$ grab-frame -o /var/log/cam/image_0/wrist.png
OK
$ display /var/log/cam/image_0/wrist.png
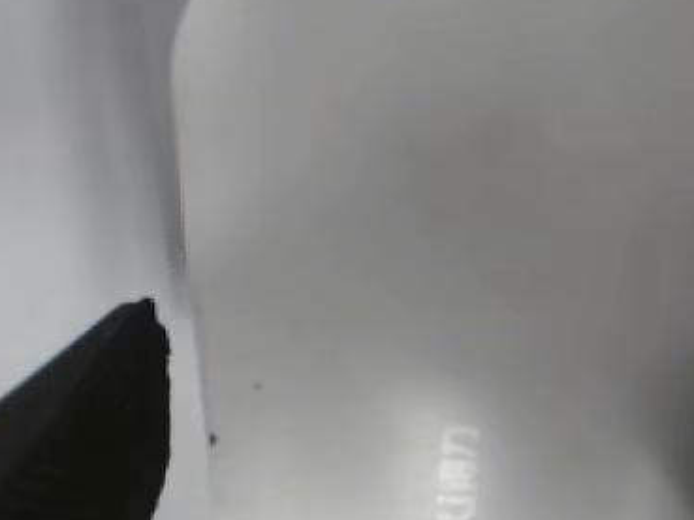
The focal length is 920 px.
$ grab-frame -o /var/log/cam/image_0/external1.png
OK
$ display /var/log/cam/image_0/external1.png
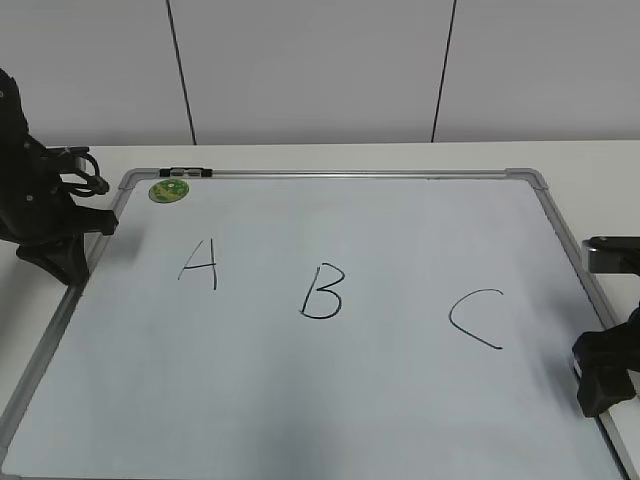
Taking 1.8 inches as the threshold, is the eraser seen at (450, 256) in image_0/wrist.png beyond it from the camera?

yes

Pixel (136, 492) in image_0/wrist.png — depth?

About 4.5 inches from the camera.

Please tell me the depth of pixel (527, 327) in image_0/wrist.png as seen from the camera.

It's roughly 4.1 inches from the lens.

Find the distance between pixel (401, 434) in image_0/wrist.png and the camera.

Depth: 4.4 inches.

